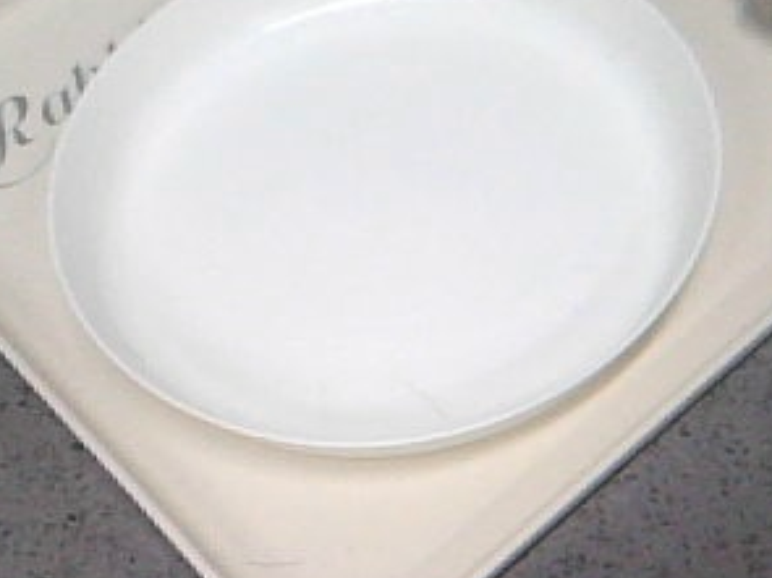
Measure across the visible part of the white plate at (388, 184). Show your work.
Physical size ≈ 18.3 cm
Edge pixels: (54, 236), (717, 142)
Apparent size = sqrt((717 - 54)^2 + (236 - 142)^2) = 670 px
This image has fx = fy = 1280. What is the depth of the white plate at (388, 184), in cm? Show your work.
Depth = focal length * physical size / apparent size = 1280 * 18.3 / 670 = 35.0 cm
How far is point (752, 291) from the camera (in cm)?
34.2
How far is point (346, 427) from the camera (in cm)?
32.9
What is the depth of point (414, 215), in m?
0.36
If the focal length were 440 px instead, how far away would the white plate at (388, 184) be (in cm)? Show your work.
Depth = focal length * physical size / apparent size = 440 * 18.3 / 670 = 12.0 cm
